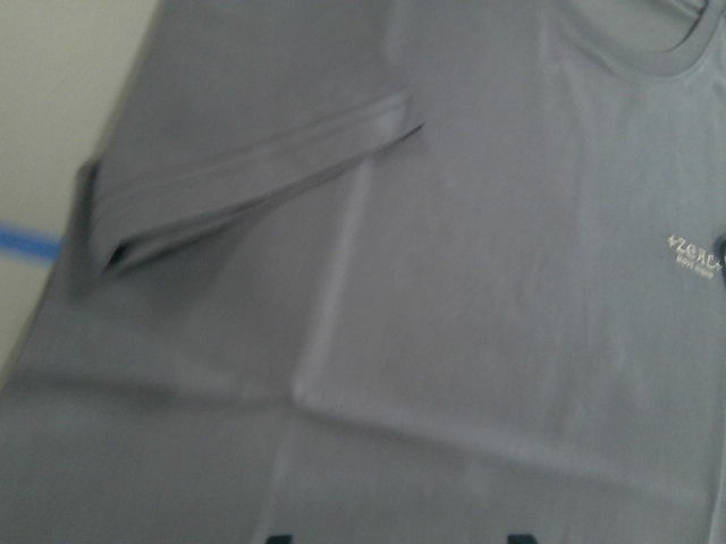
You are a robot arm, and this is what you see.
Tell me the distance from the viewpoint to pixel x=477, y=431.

26.5 cm

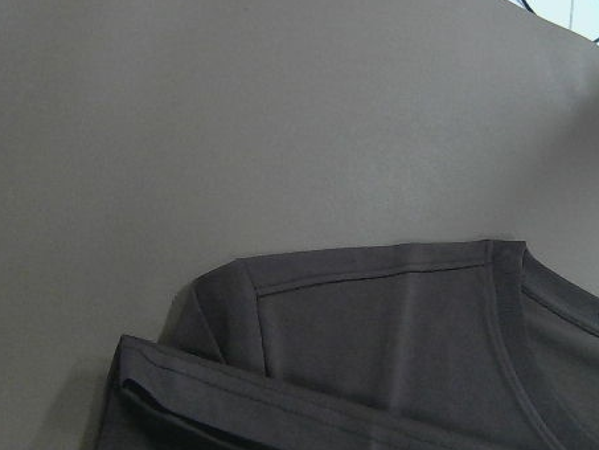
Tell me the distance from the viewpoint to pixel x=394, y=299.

28.5 cm

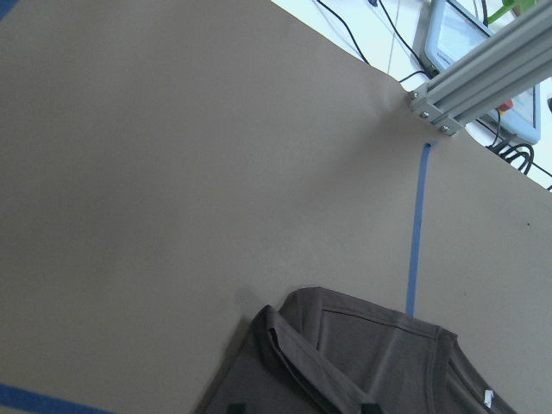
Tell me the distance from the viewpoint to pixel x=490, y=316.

41.9 cm

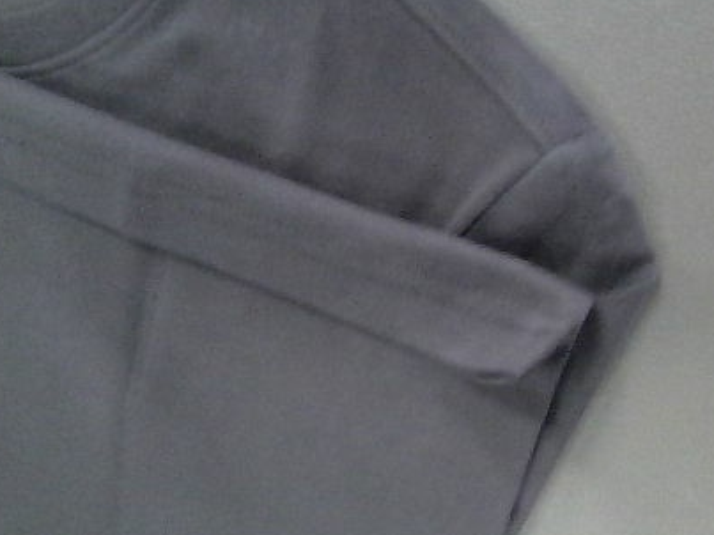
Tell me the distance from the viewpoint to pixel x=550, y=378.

23.5 cm

